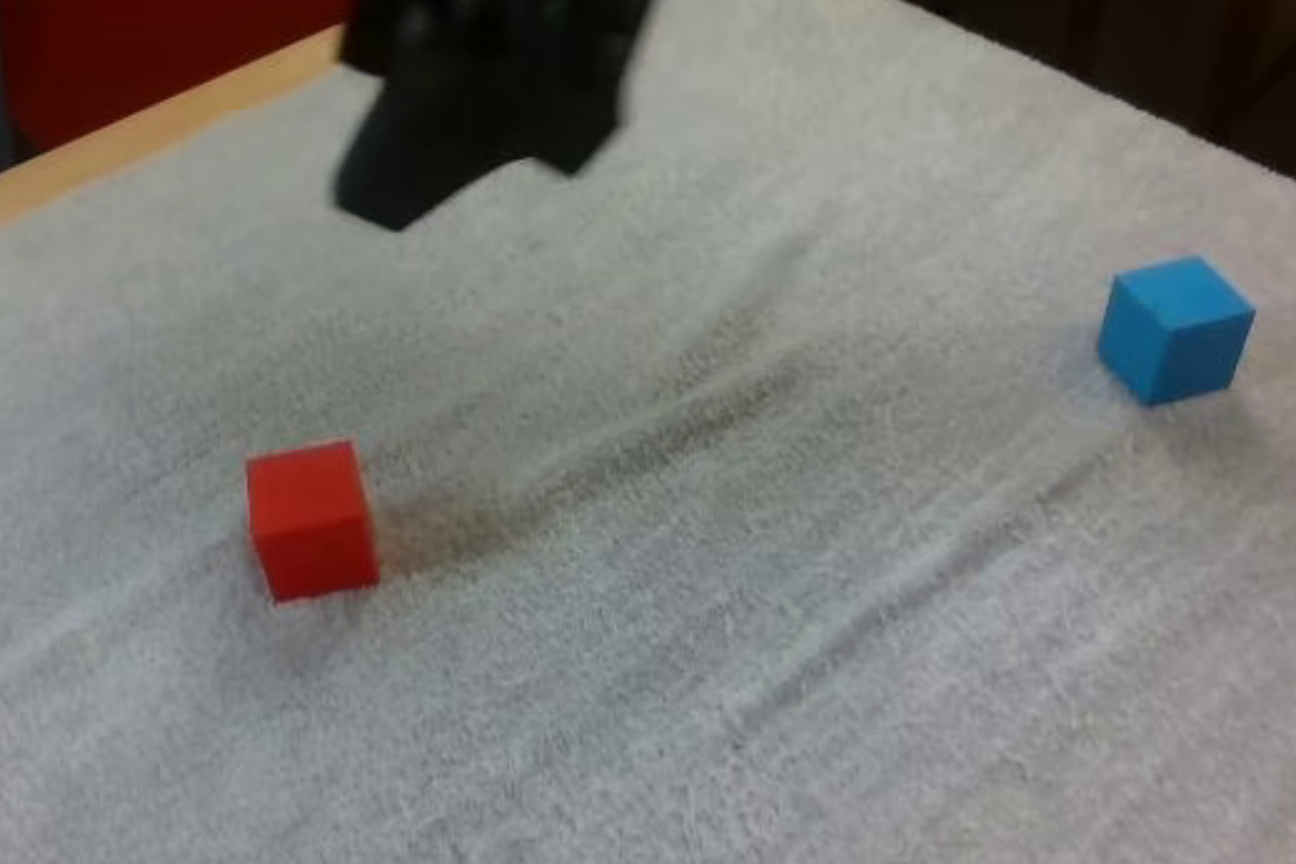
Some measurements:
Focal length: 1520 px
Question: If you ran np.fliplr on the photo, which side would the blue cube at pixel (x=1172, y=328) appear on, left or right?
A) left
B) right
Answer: A

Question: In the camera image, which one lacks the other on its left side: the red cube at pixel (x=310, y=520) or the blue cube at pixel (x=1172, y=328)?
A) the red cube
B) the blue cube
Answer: A

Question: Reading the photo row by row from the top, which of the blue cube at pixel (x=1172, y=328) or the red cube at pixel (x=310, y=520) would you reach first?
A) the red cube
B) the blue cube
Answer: B

